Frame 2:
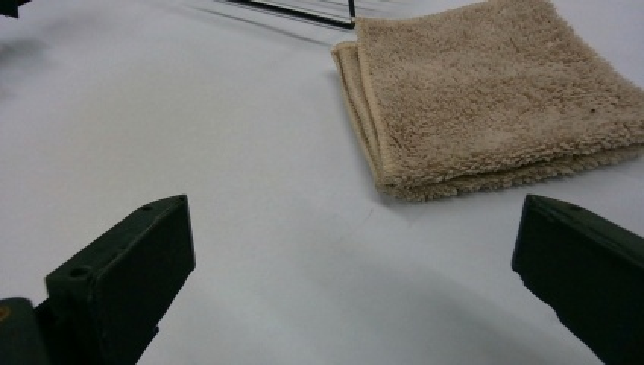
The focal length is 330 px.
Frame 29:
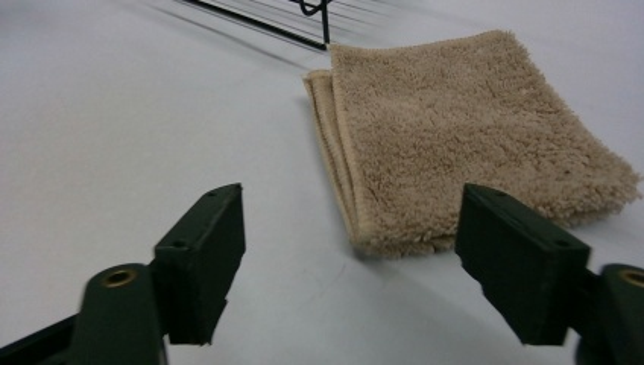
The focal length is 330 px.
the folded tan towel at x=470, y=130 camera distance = 168 mm.
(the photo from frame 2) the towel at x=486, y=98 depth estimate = 167 mm.
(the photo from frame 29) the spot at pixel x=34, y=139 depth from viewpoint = 216 mm.
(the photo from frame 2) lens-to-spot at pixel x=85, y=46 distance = 343 mm.
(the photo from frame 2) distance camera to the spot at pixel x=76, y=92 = 285 mm.
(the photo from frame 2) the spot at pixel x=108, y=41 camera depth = 339 mm.
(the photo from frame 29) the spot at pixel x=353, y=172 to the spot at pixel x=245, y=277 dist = 69 mm.
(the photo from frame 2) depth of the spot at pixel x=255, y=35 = 287 mm.
